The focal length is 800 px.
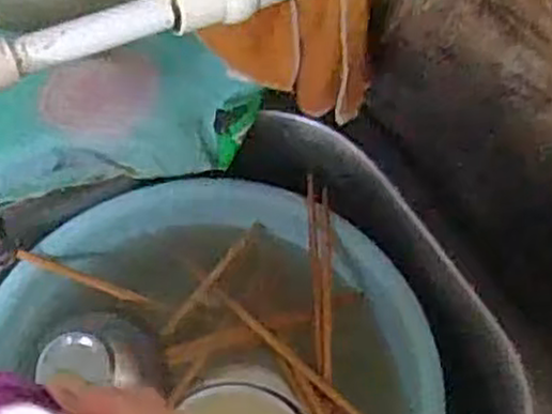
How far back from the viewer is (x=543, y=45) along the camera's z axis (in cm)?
50.6

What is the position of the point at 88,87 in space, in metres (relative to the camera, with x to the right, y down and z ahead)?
(-0.142, -0.091, 0.598)

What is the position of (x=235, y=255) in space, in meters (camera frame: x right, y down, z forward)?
(-0.033, 0.040, 0.661)

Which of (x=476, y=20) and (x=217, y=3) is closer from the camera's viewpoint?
(x=217, y=3)

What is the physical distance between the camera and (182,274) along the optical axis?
0.68 metres

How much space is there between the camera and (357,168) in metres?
0.63

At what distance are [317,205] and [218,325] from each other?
12.3 cm

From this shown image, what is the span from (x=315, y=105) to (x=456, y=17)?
113 mm

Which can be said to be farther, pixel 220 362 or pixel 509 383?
pixel 220 362

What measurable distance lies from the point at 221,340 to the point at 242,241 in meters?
0.09

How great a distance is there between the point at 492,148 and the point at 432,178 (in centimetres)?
7.2

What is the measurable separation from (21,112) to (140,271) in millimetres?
164

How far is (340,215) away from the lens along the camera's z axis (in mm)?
642

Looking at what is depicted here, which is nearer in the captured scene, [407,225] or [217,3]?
[217,3]

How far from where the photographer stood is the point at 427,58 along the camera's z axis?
0.60 meters

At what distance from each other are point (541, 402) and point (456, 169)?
0.602 feet

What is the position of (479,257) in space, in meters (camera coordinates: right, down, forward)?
(0.161, 0.040, 0.643)

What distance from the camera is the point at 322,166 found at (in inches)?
25.41

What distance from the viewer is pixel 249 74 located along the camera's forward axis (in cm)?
56.3

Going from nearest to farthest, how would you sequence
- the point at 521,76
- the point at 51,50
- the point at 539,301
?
1. the point at 51,50
2. the point at 521,76
3. the point at 539,301

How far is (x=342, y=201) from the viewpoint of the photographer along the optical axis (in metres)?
0.64

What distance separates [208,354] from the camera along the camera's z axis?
627 mm

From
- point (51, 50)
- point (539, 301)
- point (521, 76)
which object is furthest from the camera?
point (539, 301)
